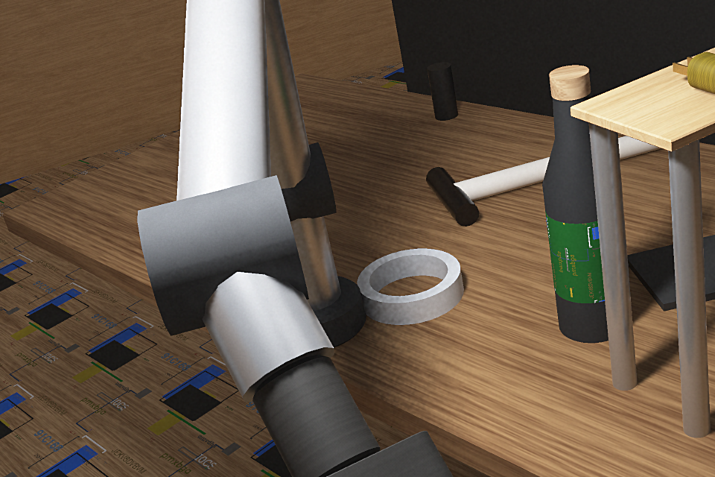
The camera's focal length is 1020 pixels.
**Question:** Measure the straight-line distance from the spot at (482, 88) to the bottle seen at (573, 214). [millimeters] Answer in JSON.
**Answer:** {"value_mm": 938}

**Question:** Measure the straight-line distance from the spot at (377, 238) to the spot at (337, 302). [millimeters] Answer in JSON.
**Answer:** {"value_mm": 185}

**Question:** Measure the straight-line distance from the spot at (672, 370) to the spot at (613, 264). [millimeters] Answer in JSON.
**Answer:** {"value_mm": 123}

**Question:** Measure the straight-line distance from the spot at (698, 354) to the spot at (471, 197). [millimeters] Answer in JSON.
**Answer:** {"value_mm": 454}

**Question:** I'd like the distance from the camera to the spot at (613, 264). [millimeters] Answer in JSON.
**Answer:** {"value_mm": 748}

